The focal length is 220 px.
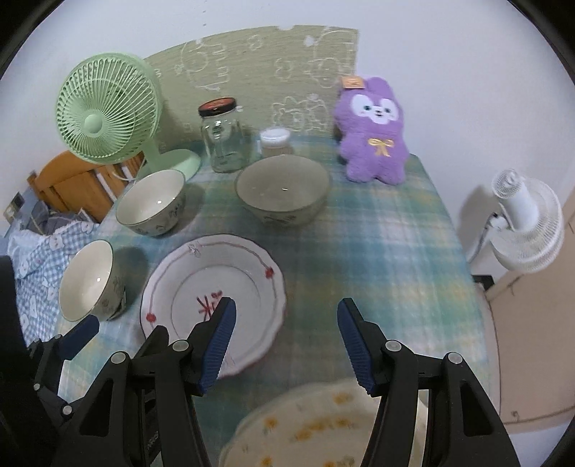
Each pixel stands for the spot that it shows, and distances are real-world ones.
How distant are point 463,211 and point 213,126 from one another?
2.504 feet

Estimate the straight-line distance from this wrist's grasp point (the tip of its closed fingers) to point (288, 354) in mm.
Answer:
117

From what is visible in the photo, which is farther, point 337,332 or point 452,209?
point 452,209

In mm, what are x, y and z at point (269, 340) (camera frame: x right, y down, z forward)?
(-15, 89, 196)

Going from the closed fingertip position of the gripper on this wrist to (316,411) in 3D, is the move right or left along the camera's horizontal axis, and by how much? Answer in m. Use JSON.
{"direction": "right", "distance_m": 0.024}

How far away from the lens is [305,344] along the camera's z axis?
22.2 cm

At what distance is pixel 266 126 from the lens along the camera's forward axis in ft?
1.506

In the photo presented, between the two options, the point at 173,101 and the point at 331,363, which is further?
the point at 173,101

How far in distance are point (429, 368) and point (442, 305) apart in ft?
0.745

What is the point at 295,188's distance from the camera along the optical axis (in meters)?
0.321

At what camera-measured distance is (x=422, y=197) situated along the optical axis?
350 millimetres

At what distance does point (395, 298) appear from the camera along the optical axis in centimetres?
24.5

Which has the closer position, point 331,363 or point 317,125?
point 331,363

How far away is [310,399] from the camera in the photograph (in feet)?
0.499

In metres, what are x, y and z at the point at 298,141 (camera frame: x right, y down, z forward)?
(0.028, -0.236, 0.459)

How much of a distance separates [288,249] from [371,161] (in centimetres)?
21.0

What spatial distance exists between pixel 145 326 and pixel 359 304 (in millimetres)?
250

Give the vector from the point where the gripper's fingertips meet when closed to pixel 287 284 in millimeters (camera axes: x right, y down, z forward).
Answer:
(1, 9, 137)

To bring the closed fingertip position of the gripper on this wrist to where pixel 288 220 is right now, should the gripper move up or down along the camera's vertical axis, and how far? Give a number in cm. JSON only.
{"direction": "up", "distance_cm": 6.7}

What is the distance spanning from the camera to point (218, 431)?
164 millimetres

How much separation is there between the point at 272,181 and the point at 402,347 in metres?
0.289

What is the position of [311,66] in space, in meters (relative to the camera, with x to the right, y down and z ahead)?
(0.050, -0.358, 0.331)

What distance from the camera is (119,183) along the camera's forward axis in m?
0.575

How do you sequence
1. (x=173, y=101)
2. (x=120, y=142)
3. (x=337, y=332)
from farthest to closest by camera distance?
(x=173, y=101), (x=120, y=142), (x=337, y=332)

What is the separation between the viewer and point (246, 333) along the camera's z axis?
0.228m

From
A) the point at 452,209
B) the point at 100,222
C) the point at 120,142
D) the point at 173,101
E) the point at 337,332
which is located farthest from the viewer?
the point at 100,222

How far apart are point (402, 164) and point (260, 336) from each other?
0.364 meters
